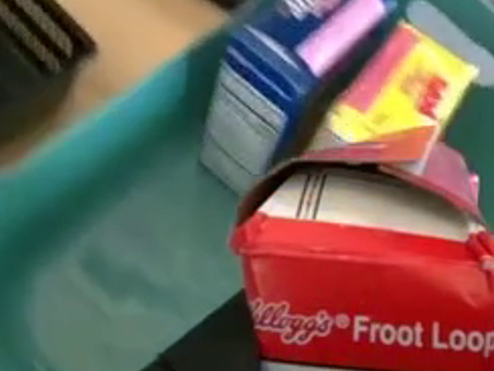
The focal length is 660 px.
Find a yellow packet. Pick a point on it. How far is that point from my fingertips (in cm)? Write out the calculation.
Where the fingertips would meet: pixel (377, 307), depth ≈ 10.9 cm
Yellow packet: pixel (403, 96), depth ≈ 27.7 cm
Forward = object depth - fingertip depth = 27.7 - 10.9 = 16.8 cm
Right of the fingertips ≈ 2.7 cm
Down from the fingertips ≈ -6.0 cm
Straight-line distance = sqrt(forward^2 + right^2 + down^2) = sqrt(16.8^2 + 2.7^2 + (-6.0)^2) = 18.0 cm
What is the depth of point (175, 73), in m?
0.325
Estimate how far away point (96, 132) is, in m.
0.302
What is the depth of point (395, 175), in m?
0.088
